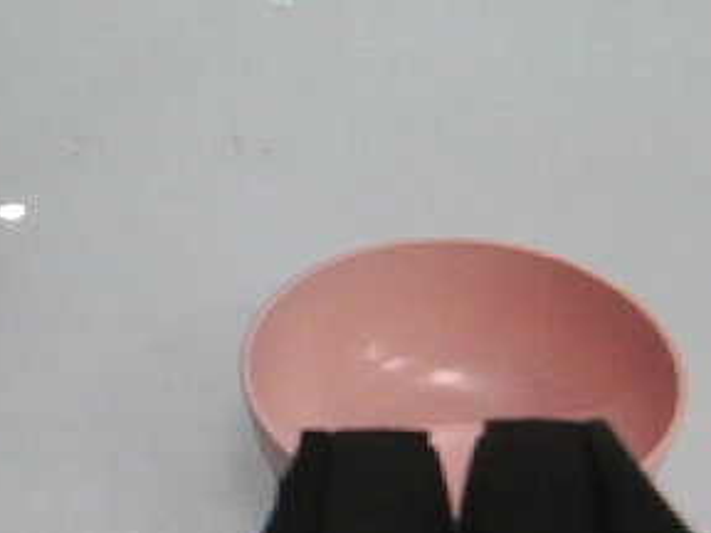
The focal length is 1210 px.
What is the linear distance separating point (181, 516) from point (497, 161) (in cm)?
27.4

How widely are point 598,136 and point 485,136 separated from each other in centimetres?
6.0

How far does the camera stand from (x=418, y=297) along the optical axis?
419 millimetres

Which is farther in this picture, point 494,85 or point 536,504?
point 494,85

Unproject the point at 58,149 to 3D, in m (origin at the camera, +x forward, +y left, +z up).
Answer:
(0.595, 0.143, 0.057)

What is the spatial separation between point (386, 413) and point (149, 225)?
0.17 m

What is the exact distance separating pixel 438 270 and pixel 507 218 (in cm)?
14.1

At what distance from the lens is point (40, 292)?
49.4cm

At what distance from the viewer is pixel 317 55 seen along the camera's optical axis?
702 mm

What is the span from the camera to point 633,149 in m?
0.62

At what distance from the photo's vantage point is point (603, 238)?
0.54m

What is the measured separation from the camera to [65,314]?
1.580 feet

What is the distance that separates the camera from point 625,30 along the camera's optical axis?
2.466 ft

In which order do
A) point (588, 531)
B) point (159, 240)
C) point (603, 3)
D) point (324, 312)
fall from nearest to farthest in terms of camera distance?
point (588, 531) < point (324, 312) < point (159, 240) < point (603, 3)

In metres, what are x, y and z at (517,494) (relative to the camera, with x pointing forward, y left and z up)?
(0.102, -0.014, -0.019)

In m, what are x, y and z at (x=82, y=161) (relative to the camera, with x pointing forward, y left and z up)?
(0.584, 0.129, 0.050)

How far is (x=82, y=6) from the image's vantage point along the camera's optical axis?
75.2cm

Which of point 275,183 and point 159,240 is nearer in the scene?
point 159,240

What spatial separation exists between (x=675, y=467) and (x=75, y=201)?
0.946 feet

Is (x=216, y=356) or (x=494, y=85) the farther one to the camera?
(x=494, y=85)

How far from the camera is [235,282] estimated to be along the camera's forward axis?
1.650 feet

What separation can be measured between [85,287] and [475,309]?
6.70 inches

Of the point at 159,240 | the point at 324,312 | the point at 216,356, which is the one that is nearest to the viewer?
the point at 324,312
